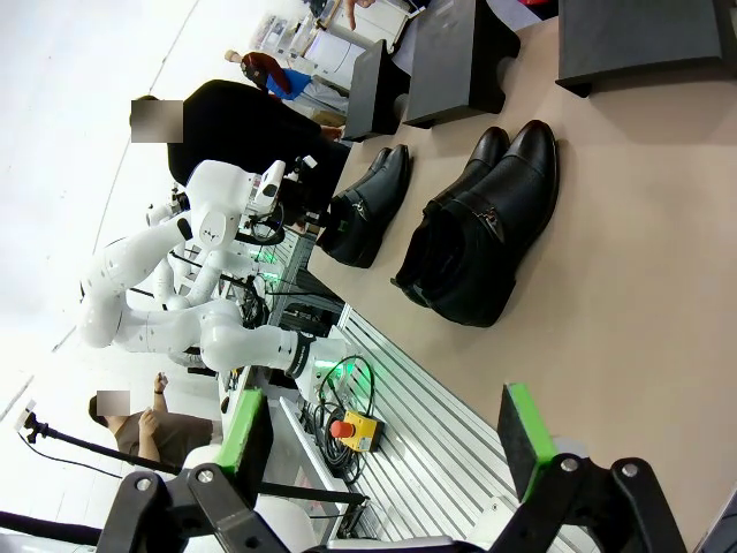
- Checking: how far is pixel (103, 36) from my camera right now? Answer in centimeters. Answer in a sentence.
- Relative to the camera, pixel (103, 36) sits at a depth of 331.4 cm.
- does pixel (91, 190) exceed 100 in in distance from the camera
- yes
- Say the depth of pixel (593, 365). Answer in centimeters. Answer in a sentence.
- In camera coordinates, pixel (593, 365) has a depth of 35.2 cm.
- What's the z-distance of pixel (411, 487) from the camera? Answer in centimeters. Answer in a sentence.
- Seen from the camera, pixel (411, 487) lies at a depth of 72.7 cm.
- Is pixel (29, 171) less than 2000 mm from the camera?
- no
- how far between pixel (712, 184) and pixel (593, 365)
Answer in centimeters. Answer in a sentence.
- Measured in 3D, the distance from pixel (712, 184) to pixel (593, 365) is 20.6 cm.
